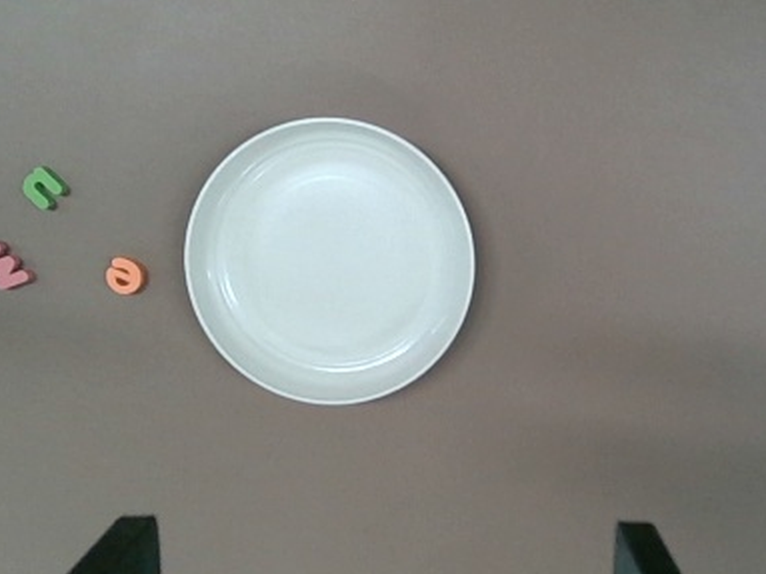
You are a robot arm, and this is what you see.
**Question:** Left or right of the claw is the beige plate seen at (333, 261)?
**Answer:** left

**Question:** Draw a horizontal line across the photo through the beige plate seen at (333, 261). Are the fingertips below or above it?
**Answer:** below

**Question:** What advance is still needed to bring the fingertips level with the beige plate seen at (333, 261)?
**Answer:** 38.8 centimeters

